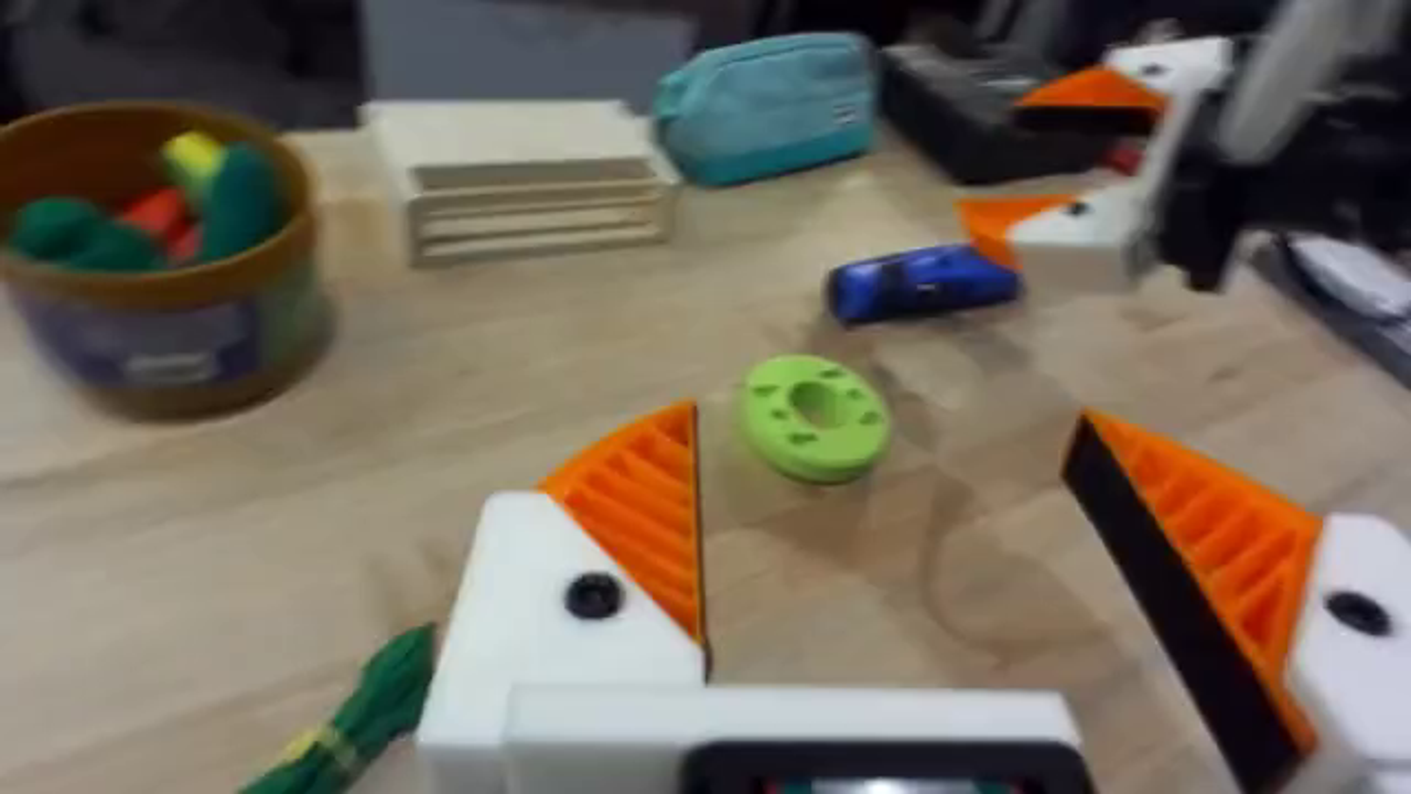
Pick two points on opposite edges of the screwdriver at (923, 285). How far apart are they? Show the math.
Physical size ≈ 4.6 cm
Endpoints: (918, 250), (927, 314)
Size in the image = √((927 − 918)² + (314 − 250)²) = 65 px
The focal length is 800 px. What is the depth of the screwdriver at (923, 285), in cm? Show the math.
Distance from the camera = focal length × physical size / size in the image = 800 × 4.6 / 65 = 56.6 cm
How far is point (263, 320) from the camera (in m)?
0.368
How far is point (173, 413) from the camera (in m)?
0.384
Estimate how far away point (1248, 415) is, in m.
0.608
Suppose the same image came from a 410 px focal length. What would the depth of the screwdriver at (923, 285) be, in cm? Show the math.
Distance from the camera = focal length × physical size / size in the image = 410 × 4.6 / 65 = 29.0 cm
